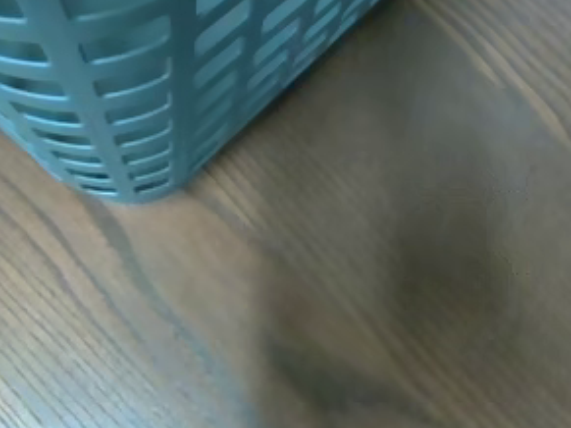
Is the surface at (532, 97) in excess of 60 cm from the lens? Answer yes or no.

No.

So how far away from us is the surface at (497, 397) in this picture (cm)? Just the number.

33.9

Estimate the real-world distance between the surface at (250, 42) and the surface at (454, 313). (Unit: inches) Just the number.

7.6

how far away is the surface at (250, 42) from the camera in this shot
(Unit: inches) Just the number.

9.8

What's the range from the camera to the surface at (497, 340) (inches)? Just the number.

13.8

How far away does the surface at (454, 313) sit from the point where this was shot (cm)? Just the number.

35.2

